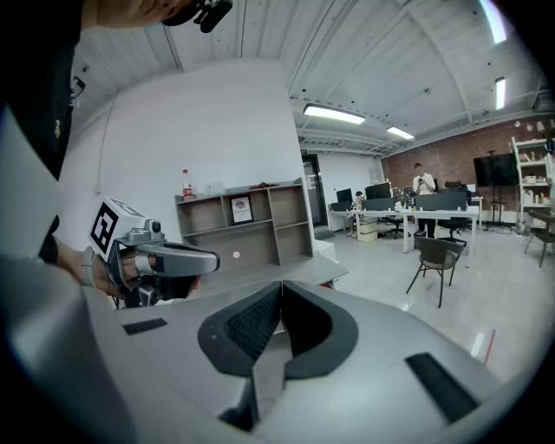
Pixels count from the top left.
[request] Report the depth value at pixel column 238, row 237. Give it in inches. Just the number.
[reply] 38.4
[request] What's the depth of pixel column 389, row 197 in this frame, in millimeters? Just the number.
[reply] 2090
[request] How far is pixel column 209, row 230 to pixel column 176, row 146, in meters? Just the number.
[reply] 0.764
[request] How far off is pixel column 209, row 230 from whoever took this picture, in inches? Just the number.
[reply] 33.5
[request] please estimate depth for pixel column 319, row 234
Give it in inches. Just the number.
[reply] 155.7
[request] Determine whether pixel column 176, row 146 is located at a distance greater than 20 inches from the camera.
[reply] yes
